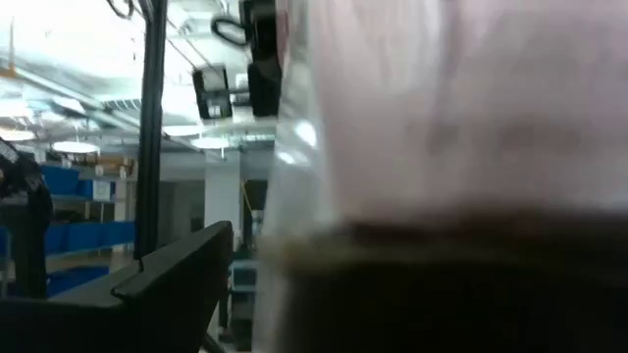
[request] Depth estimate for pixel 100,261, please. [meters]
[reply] 3.82 metres
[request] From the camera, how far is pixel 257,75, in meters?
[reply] 0.32 metres
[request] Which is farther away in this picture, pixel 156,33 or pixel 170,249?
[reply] pixel 156,33
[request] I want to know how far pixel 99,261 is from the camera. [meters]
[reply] 3.81 metres
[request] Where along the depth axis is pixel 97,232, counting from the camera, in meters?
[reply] 3.53 metres
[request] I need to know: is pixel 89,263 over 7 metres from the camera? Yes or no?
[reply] no
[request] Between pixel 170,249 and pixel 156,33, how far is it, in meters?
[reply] 0.75 metres
